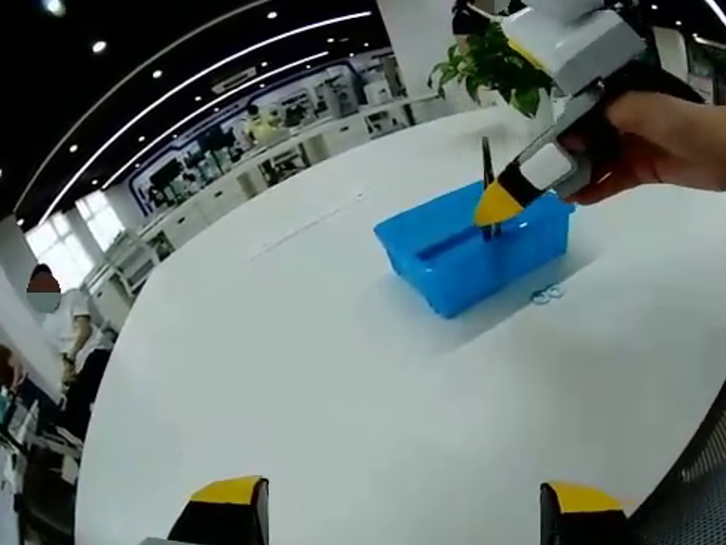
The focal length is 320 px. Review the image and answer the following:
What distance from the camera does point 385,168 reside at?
2.272ft

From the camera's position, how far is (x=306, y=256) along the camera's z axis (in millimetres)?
456

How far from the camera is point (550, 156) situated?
14.5 cm

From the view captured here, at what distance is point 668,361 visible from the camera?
13.6cm

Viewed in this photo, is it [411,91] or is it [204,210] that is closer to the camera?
[204,210]

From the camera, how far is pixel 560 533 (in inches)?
1.95

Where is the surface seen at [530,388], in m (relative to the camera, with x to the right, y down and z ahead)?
(0.110, 0.074, 0.174)

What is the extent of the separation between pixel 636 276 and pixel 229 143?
17.848 ft

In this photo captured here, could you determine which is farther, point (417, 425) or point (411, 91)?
point (411, 91)

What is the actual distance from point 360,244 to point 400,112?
3.536 metres

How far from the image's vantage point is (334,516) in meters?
0.152

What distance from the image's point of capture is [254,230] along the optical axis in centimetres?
67.9

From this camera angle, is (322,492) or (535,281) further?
(535,281)

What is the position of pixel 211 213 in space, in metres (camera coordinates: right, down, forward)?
(-1.251, -0.530, 2.352)

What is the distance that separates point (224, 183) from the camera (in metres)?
2.317

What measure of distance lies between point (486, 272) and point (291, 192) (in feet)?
2.308

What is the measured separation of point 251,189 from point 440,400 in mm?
3012

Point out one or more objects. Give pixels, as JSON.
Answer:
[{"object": "blue container", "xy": [437, 259]}]
